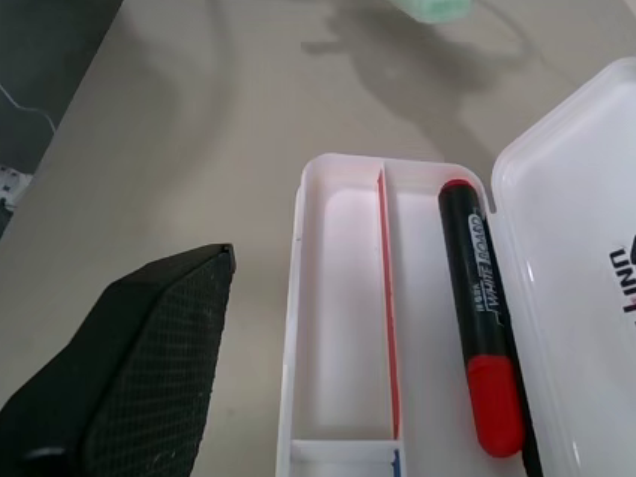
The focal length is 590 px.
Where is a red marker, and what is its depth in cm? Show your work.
Location: (482, 316)
Opposite edges: (458, 322), (506, 314)
Span in the image = √((506 - 458)² + (322 - 314)²) = 49 px
True span ≈ 1.9 cm
Depth = focal length × true span / span in the image = 590 × 1.9 / 49 = 22.9 cm
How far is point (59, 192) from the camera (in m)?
0.265
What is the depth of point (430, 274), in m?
0.262
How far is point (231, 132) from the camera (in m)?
0.305
